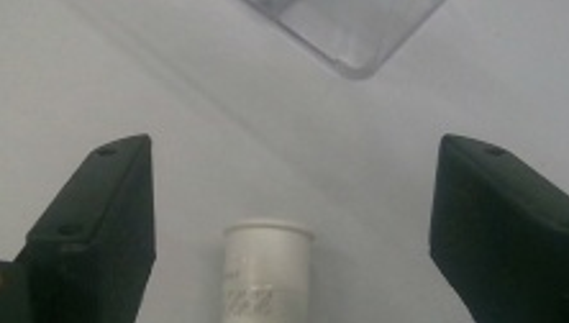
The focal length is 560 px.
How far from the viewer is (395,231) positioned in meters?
0.179

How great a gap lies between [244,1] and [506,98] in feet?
0.332

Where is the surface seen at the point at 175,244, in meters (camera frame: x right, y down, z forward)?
(-0.035, 0.026, 0.174)

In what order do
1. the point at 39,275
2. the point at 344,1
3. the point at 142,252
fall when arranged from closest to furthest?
the point at 39,275 < the point at 142,252 < the point at 344,1

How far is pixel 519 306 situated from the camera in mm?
80

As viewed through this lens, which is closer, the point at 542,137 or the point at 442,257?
the point at 442,257

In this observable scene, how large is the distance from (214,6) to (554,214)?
16.3 cm

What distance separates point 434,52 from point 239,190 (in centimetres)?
8.8

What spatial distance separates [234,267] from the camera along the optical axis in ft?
0.492

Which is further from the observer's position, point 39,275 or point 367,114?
point 367,114

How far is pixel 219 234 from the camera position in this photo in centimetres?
17.6

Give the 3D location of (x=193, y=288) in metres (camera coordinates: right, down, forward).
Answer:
(-0.028, 0.039, 0.169)

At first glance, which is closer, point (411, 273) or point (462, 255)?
point (462, 255)

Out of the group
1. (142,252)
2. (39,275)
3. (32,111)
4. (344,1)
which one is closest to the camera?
(39,275)

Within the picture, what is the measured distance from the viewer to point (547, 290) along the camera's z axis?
7.5 centimetres

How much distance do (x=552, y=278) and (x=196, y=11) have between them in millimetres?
169

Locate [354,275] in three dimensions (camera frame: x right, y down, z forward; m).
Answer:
(0.021, 0.034, 0.173)

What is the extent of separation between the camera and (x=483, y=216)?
88 mm

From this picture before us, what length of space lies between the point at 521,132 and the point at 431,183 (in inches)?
1.47

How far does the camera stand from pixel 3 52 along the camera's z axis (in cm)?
20.0

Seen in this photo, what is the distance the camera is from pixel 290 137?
7.51 inches

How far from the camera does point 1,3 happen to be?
20.9cm
